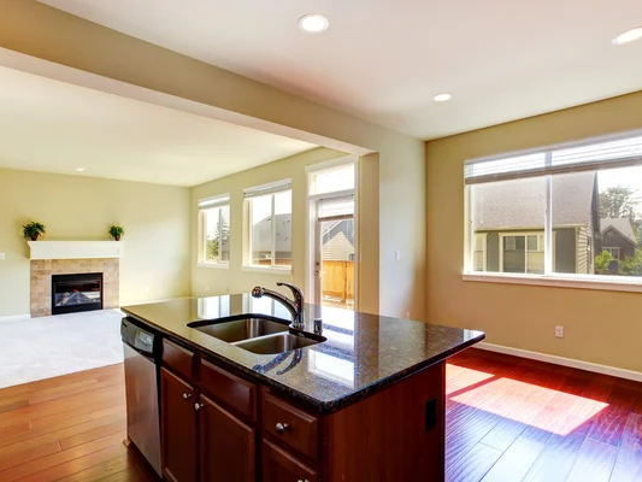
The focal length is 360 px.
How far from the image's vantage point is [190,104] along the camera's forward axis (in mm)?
2730

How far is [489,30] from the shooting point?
7.70 ft

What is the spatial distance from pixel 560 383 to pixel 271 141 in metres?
4.17

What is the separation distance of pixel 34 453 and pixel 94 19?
274cm

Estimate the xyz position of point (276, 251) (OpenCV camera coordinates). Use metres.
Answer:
(-0.77, 0.18, 6.15)

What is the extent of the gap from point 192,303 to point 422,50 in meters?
2.43

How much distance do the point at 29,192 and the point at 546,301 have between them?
8.26 m

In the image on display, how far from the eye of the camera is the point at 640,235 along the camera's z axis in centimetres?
333

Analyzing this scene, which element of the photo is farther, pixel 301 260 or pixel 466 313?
pixel 301 260

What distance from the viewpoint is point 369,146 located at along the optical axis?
4.07 metres

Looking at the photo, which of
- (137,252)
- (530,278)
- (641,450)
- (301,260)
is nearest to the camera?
(641,450)

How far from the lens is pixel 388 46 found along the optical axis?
253 centimetres

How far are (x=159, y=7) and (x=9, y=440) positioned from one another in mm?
2963

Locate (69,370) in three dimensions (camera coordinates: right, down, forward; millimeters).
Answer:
(-2621, 1348, 3707)

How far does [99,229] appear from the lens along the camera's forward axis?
7.24 meters

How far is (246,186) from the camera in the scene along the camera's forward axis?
6.73m

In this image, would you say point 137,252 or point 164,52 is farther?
point 137,252

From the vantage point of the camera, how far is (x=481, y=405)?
285 centimetres

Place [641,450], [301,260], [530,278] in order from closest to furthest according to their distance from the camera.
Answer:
1. [641,450]
2. [530,278]
3. [301,260]

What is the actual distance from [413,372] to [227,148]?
4.65m

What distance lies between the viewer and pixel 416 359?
1298 millimetres

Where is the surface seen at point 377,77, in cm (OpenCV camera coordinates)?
(48, -137, 301)

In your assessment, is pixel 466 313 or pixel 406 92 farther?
pixel 466 313
